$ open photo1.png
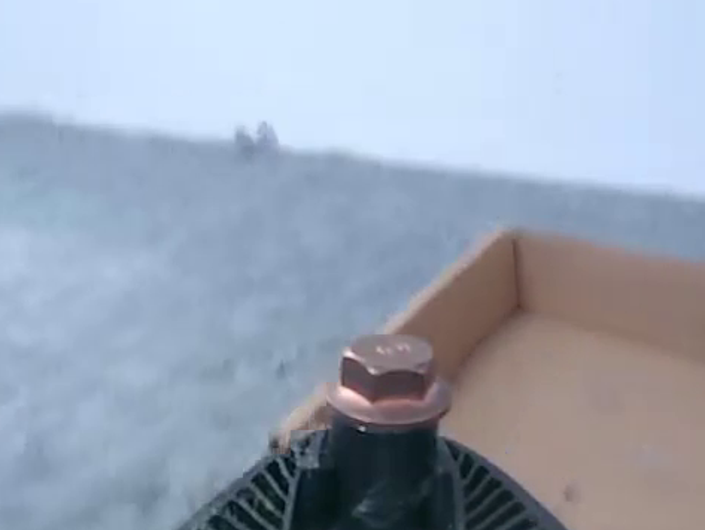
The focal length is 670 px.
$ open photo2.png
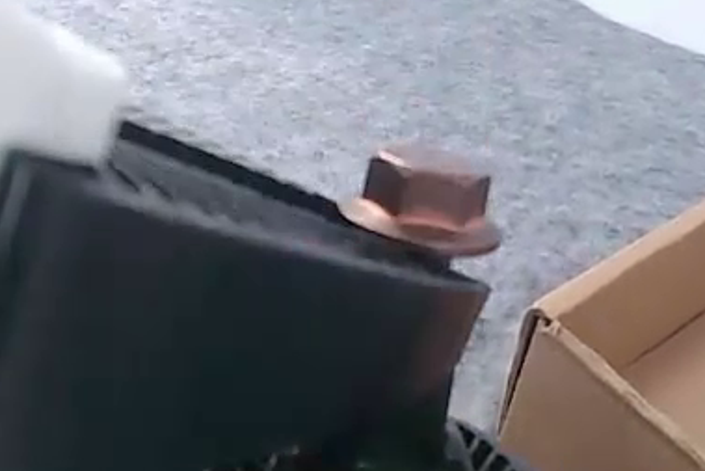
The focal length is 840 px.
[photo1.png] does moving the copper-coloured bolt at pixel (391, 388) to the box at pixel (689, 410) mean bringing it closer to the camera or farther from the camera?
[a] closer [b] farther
b
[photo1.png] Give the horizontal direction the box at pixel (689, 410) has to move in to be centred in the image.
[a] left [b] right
a
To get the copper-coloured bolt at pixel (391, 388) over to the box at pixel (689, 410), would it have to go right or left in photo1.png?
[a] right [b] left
a
